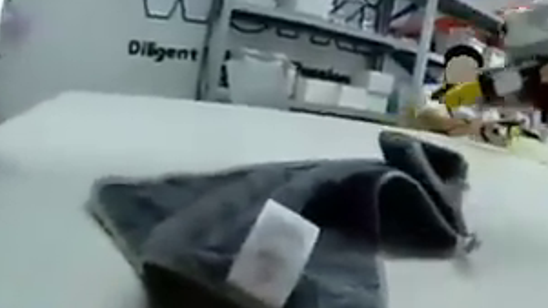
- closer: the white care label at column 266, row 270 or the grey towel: the white care label
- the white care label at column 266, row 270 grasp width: 31 millimeters
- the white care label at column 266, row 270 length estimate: 47 millimeters
